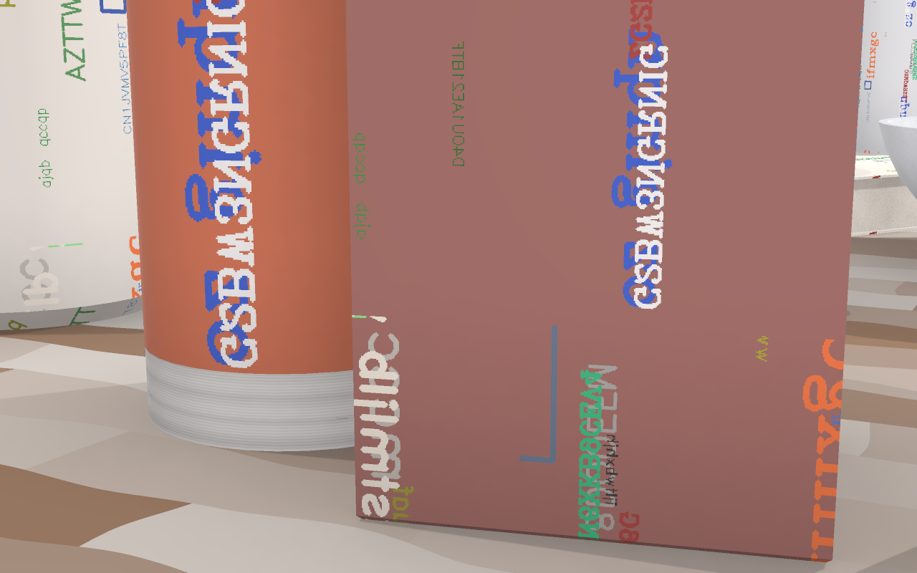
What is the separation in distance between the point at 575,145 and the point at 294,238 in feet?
0.219

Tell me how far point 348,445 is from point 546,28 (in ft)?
0.310

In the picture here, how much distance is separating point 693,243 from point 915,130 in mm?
263

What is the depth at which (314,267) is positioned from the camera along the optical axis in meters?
0.221

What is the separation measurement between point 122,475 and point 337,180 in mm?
65

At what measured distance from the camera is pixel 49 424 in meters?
0.245

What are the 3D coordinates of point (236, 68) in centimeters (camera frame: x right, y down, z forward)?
(-3.9, -3.9, 21.5)

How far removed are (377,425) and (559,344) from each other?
3.2 centimetres

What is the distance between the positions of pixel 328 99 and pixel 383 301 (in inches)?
1.93

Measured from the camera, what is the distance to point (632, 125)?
17.1 centimetres

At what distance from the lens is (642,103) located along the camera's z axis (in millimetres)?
170

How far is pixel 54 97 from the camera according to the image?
31.8cm

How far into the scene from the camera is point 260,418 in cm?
22.6

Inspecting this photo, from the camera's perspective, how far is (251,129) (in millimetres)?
216

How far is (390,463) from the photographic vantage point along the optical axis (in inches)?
7.48

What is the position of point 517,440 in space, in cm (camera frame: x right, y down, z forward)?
(0.9, 2.3, 18.4)

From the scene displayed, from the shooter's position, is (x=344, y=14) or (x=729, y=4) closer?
(x=729, y=4)

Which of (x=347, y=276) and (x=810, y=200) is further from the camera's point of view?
(x=347, y=276)

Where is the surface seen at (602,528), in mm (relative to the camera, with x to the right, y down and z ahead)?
(22, 37, 183)

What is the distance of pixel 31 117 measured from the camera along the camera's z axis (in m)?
0.316

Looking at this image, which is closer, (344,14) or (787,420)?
(787,420)

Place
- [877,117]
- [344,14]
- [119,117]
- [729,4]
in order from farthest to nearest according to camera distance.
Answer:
[877,117], [119,117], [344,14], [729,4]

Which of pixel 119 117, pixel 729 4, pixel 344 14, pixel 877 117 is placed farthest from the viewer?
pixel 877 117
